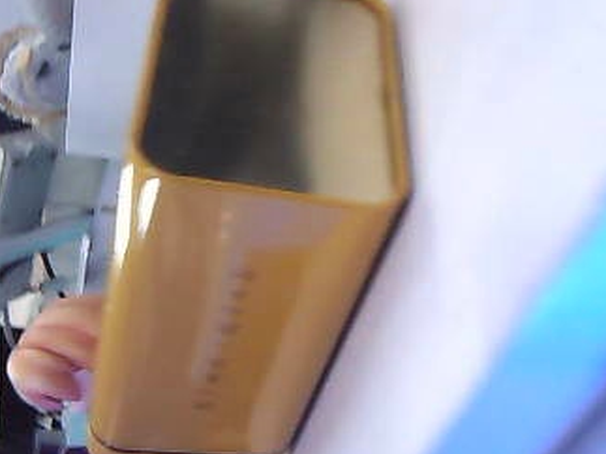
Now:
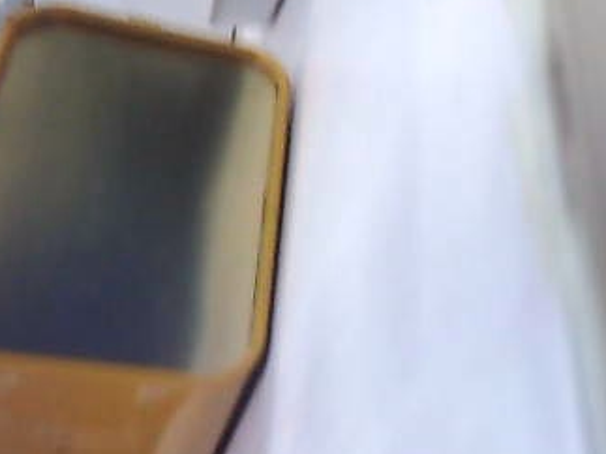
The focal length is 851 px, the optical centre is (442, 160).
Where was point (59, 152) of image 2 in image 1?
[222, 50]
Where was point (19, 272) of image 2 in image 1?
[211, 129]
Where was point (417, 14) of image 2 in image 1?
out of view
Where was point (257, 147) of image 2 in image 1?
[372, 54]
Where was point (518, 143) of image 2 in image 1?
out of view
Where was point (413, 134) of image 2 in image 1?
out of view
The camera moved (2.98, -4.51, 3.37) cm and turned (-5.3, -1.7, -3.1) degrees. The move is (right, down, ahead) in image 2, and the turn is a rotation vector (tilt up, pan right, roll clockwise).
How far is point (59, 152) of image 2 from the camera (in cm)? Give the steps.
Match in image 1: (222, 50)
Lens distortion: small
Corrected for the turn = (222, 50) rotated by (5.3, 1.7, 3.1) degrees = (254, -41)
Shift in x = 254 - 59 = 195 px
Pixels from centre = 254 - 442 = -188 px
Depth = (focal length × move right - pixels from centre × move ahead) / shift = (851 × 2.98 - (-188) × 3.37) / 195 = (2535.98 - (-633.56)) / 195 = 3169.54 / 195 = 16.3 cm
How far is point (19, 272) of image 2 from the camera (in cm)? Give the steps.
Match in image 1: (211, 129)
Lens distortion: small
Corrected for the turn = (211, 129) rotated by (5.3, 1.7, 3.1) degrees = (240, 38)
Shift in y = 38 - 272 = -234 px
Pixels from centre = 38 - 160 = -122 px
Depth = (focal length × move down - pixels from centre × move ahead) / shift = (851 × (-4.51) - (-122) × 3.37) / (-234) = (-3838.01 - (-411.14)) / (-234) = -3426.87 / (-234) = 14.6 cm
